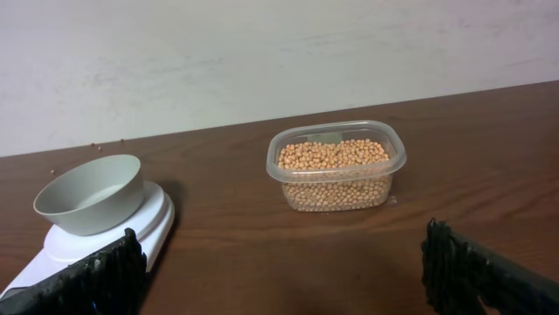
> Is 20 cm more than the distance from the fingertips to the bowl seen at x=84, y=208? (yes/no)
no
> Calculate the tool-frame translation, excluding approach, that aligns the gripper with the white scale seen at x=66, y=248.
24.2 cm left and 15.8 cm down
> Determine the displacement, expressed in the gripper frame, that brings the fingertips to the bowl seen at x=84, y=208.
20.0 cm left, 9.8 cm down and 16.8 cm forward
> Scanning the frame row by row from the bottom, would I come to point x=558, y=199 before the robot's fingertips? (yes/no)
no
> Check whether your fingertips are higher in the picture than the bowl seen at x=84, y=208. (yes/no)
no
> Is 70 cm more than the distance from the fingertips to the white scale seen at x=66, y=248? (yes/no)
yes
